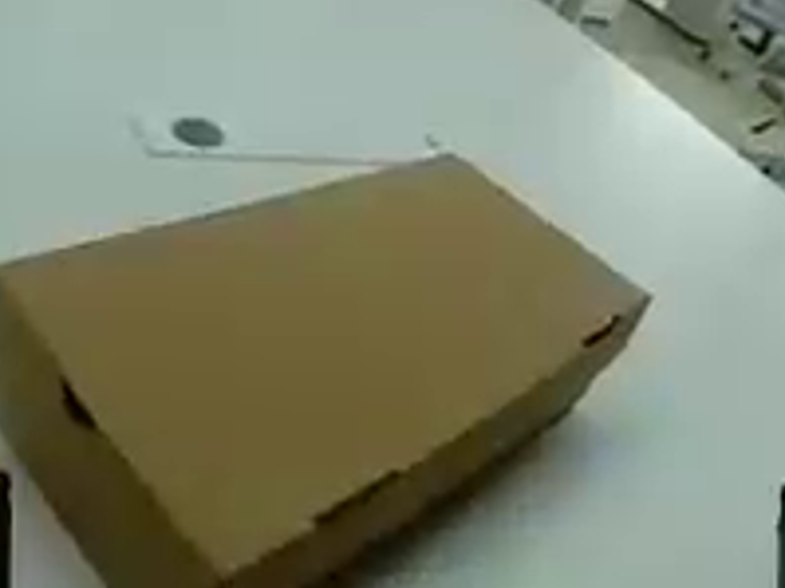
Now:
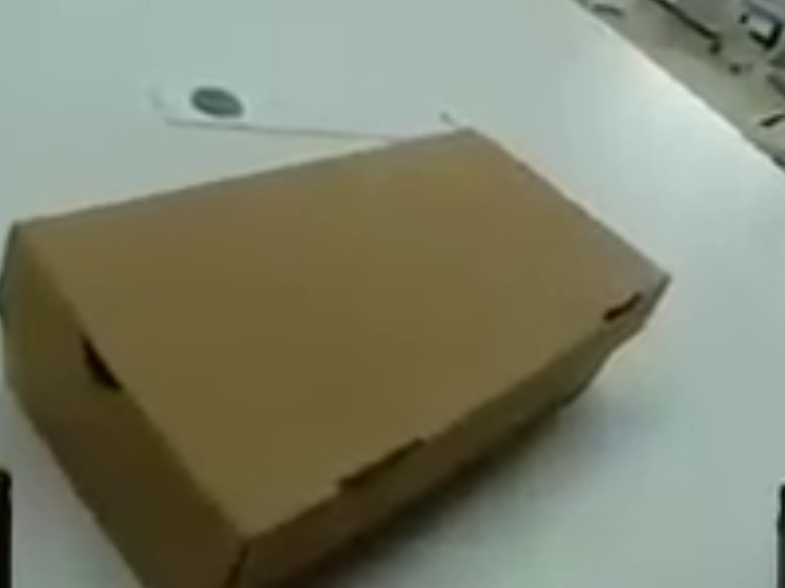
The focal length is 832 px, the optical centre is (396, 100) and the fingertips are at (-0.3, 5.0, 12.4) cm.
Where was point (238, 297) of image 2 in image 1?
[215, 334]
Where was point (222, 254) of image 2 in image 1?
[200, 291]
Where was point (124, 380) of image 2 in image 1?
[100, 422]
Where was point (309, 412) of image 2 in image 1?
[291, 443]
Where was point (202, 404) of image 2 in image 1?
[179, 442]
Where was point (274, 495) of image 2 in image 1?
[250, 532]
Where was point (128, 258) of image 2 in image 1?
[106, 296]
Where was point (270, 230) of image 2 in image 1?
[247, 265]
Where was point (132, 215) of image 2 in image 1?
[110, 252]
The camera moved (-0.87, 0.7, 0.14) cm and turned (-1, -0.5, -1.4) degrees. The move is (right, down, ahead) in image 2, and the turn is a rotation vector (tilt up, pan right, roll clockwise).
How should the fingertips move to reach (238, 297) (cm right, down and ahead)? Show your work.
Match in image 1: (215, 334)
Lens distortion: too large to triangulate
Estimated depth ~ 30.4 cm
Right of the camera ~ -6.0 cm
Down from the camera ~ 7.5 cm
From the fingertips = (right, down, depth) - fingertips = (-6.0, 7.5, 30.4) - (-0.3, 5.0, 12.4) = (-5.7, 2.5, 18.0) cm
Between the fingers? no
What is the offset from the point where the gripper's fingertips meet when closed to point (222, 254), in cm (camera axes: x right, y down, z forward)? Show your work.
Match in image 1: (200, 291)
Lens distortion: too large to triangulate
Estimated depth ~ 32.3 cm
Right of the camera ~ -6.9 cm
Down from the camera ~ 6.1 cm
From the fingertips = (right, down, depth) - fingertips = (-6.9, 6.1, 32.3) - (-0.3, 5.0, 12.4) = (-6.6, 1.1, 19.9) cm
Between the fingers? no
